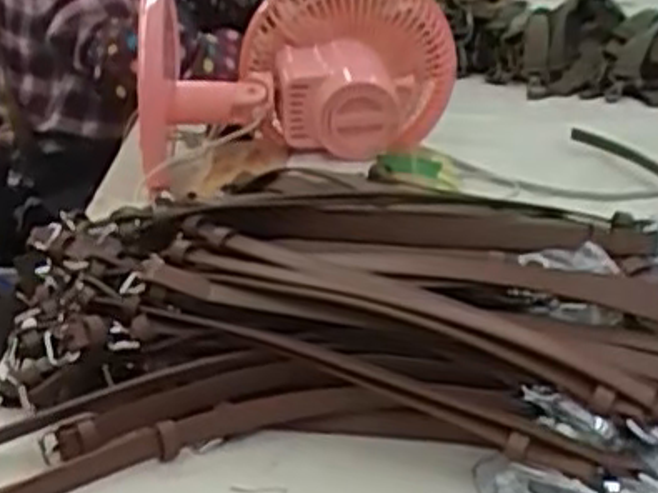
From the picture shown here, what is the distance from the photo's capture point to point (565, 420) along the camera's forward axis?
0.532m

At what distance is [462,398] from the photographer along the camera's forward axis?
545 millimetres

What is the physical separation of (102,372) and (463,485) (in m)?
0.210

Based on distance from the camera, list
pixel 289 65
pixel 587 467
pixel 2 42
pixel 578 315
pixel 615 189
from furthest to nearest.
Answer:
pixel 2 42, pixel 615 189, pixel 289 65, pixel 578 315, pixel 587 467

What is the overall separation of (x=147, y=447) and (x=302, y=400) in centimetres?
9.0

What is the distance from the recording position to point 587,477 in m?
0.511

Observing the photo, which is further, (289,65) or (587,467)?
(289,65)

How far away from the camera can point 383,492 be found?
53.2cm

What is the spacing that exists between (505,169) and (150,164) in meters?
0.381

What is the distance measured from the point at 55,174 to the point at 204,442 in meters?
0.844

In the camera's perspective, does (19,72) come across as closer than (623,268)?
No

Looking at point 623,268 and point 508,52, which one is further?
point 508,52

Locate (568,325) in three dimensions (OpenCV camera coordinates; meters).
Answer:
(0.131, 0.043, 0.565)

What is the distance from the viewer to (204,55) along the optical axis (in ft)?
3.922

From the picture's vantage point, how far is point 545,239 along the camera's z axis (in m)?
0.623

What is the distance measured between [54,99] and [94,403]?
783 mm

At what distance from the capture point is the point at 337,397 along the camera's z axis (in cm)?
56.0

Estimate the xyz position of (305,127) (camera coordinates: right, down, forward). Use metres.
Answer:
(-0.020, -0.102, 0.870)

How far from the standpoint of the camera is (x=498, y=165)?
1065 millimetres

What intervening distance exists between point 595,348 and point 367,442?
0.135 m

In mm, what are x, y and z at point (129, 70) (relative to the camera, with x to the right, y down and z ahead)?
(-228, -200, 1147)

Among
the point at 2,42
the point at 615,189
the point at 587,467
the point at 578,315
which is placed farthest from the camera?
the point at 2,42

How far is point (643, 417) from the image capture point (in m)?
0.521
